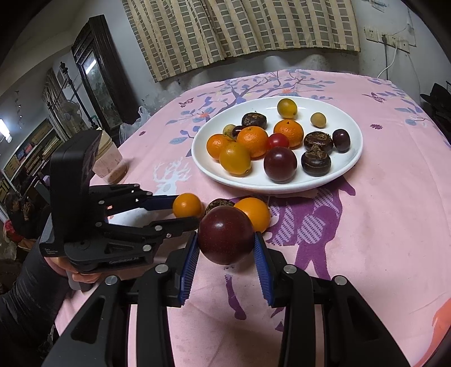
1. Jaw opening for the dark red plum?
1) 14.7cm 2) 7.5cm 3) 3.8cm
3)
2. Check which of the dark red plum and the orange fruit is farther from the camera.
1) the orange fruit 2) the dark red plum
1)
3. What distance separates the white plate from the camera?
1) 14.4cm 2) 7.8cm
1)
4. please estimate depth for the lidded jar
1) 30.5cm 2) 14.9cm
1)
